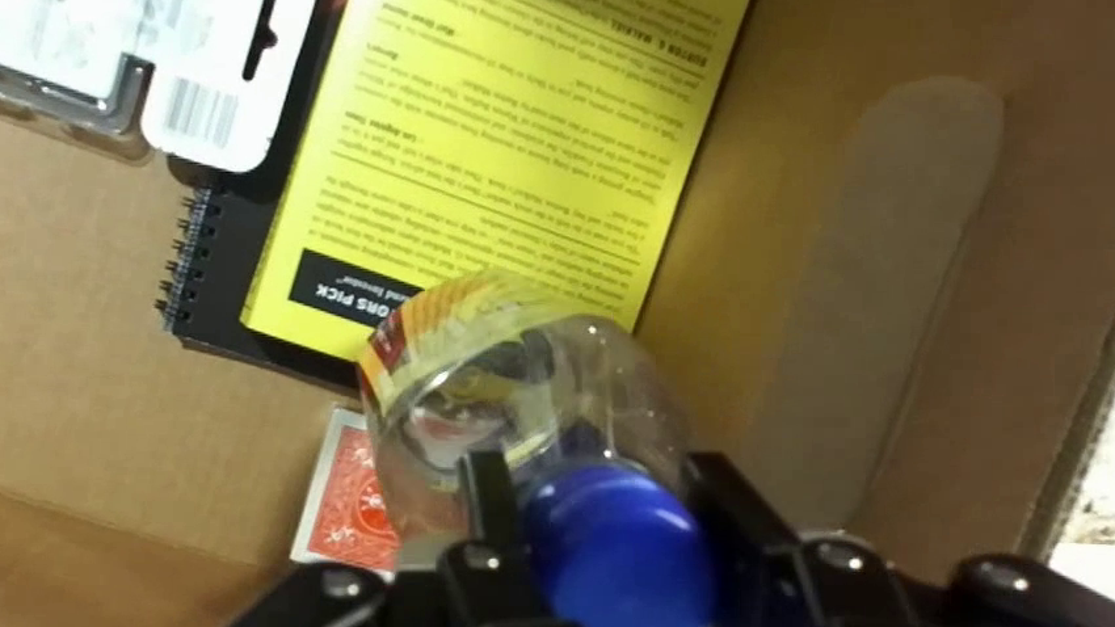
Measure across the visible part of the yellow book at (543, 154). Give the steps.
Real size ≈ 13.7 cm
Opposite edges: (323, 81), (676, 199)
Size in the image = √((676 − 323)² + (199 − 81)²) = 372 px
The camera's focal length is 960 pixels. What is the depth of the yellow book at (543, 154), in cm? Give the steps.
Distance from the camera = focal length × real size ÷ size in the image = 960 × 13.7 ÷ 372 = 35.4 cm
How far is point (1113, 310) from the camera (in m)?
0.163
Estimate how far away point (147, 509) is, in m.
0.391
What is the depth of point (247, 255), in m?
0.369
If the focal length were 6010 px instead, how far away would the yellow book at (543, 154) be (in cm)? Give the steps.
Distance from the camera = focal length × real size ÷ size in the image = 6010 × 13.7 ÷ 372 = 221.3 cm
